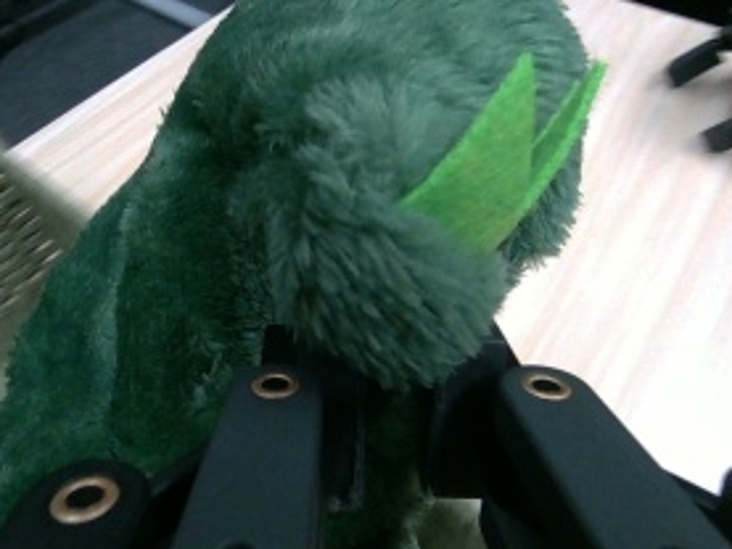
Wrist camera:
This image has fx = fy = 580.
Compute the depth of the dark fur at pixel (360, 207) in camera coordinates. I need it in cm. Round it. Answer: 7
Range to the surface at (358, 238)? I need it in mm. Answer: 73
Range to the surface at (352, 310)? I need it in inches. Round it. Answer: 3
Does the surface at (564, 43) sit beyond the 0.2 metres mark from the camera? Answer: No
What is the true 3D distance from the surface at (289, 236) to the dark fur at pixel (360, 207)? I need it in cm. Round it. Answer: 1
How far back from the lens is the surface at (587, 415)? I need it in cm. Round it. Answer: 7
